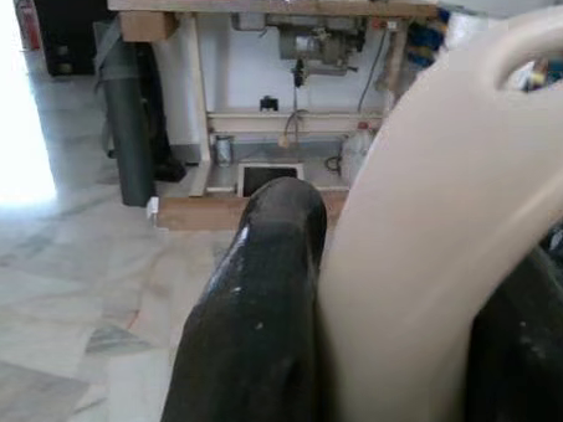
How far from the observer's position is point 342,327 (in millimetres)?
63

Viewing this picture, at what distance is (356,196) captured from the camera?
6.5cm

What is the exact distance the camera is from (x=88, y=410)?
99.6cm

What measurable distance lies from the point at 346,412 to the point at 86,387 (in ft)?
3.642

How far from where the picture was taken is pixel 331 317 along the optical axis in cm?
6.5

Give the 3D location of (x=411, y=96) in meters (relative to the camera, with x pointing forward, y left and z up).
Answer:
(0.072, -0.019, 0.017)

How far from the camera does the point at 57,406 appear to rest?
1.005 meters

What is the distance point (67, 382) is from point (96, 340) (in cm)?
12.4

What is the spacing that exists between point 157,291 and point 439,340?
4.347 ft

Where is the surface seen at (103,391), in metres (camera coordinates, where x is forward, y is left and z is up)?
(1.034, 0.358, -0.365)

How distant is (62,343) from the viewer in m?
1.157

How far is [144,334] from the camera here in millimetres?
1181

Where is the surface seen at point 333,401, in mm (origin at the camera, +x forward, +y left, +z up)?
(66, -7, -25)

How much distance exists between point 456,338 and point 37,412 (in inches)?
43.91

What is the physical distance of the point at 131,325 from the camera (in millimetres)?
1206

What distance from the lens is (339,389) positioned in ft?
0.213
